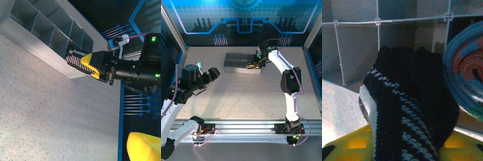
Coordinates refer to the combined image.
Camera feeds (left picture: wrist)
The forward offset of the black motor blocks located at x=159, y=52 from the gripper's fingertips along the approach axis is 266 mm.
Relative to my fingers, the black motor blocks located at x=159, y=52 are on my right.
